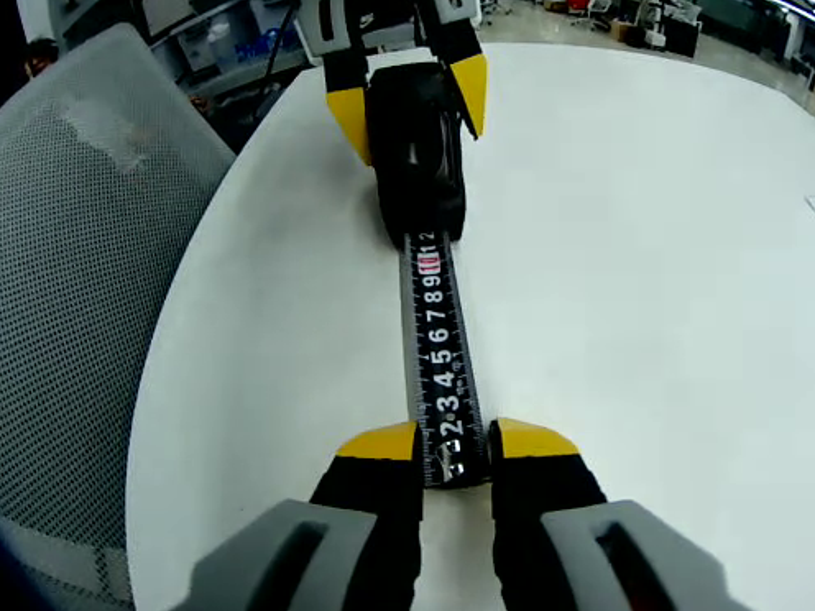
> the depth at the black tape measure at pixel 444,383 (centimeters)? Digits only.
12.3
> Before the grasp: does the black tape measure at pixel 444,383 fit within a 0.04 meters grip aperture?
yep
